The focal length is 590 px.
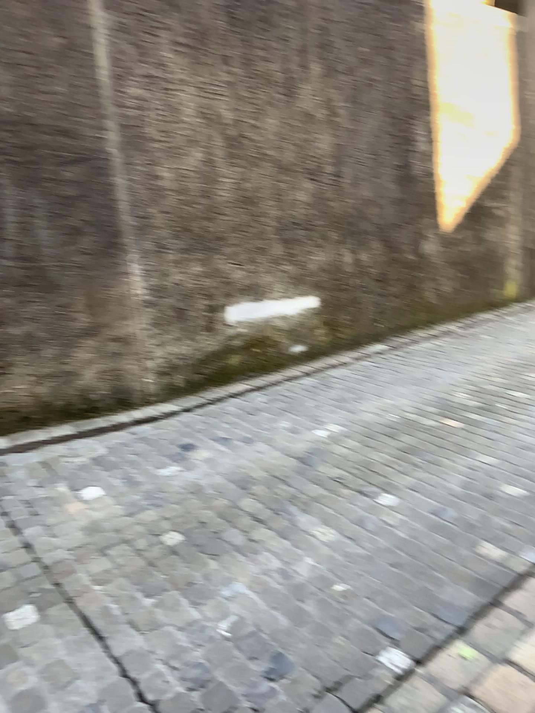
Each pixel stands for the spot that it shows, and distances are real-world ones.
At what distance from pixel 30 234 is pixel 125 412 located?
3.70 feet

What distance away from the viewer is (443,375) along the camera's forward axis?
14.3 ft

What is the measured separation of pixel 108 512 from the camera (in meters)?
2.49

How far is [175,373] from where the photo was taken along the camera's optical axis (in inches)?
147

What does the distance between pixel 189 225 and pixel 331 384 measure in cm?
147

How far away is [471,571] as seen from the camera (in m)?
2.17

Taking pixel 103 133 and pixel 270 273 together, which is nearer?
pixel 103 133

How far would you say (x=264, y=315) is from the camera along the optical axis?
420cm

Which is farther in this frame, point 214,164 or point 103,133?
point 214,164

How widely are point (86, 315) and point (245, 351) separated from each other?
1196 millimetres

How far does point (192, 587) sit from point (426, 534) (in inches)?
37.8

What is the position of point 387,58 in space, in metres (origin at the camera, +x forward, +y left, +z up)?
(4.98, -1.00, 2.48)

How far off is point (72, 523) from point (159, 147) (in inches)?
85.4

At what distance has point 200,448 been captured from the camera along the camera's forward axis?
3111 mm

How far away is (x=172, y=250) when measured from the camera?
361 centimetres

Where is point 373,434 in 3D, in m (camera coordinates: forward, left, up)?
(3.32, -0.59, -0.45)

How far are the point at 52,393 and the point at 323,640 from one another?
2.10m

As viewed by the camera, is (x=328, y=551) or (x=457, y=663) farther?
(x=328, y=551)

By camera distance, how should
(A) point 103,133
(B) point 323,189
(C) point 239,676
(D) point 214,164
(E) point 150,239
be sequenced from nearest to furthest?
(C) point 239,676 → (A) point 103,133 → (E) point 150,239 → (D) point 214,164 → (B) point 323,189

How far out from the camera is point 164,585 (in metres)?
2.06

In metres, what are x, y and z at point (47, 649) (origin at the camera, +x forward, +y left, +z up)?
(1.78, 0.66, -0.88)

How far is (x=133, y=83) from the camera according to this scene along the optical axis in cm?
330

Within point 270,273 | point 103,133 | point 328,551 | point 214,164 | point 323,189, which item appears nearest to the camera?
point 328,551
